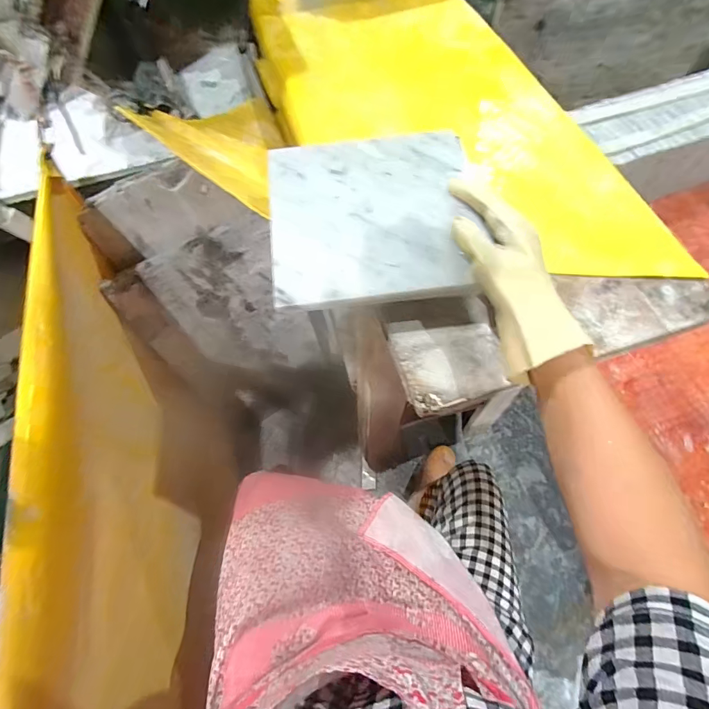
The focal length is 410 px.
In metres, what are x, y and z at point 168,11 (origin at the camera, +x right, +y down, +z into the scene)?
(-0.299, -0.550, 0.650)

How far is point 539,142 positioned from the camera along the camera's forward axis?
483 millimetres

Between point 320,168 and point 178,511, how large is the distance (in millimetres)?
653

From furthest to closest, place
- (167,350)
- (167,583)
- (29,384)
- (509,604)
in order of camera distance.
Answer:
(167,350)
(167,583)
(509,604)
(29,384)

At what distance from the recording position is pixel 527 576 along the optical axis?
97.8cm

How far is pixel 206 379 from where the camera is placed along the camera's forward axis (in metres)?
0.902

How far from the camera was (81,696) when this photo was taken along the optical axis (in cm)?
46.2

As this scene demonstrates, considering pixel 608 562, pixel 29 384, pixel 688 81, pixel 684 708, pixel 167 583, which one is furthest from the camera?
pixel 688 81

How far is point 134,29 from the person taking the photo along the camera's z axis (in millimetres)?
642

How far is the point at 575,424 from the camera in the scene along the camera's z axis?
0.293 m

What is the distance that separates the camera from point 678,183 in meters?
1.099

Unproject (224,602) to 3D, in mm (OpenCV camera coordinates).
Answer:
(-174, 332, 541)

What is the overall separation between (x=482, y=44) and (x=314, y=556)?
0.735m

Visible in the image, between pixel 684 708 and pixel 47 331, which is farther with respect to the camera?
pixel 47 331

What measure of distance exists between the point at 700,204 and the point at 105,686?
64.94 inches

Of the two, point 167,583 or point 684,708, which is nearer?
point 684,708

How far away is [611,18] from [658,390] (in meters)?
1.157

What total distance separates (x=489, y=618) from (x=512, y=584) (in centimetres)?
7.4

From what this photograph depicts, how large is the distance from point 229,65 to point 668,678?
90.5 cm

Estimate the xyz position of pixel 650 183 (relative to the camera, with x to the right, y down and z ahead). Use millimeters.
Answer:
(800, -461, 1093)

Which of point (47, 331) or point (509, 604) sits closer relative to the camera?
point (47, 331)

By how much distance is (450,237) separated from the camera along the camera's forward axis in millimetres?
367

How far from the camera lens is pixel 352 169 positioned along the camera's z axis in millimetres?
416
